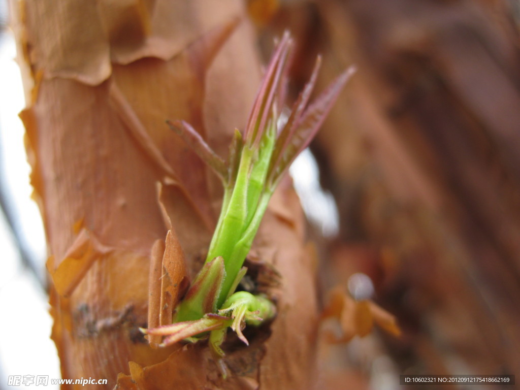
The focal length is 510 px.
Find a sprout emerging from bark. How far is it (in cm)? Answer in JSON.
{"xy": [247, 201], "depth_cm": 6.9}
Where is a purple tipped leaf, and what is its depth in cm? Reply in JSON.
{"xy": [293, 119], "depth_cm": 7.5}
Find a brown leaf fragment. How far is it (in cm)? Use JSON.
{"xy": [172, 277], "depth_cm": 6.4}
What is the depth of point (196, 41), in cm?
8.5
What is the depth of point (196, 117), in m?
0.08
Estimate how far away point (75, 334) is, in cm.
7.3
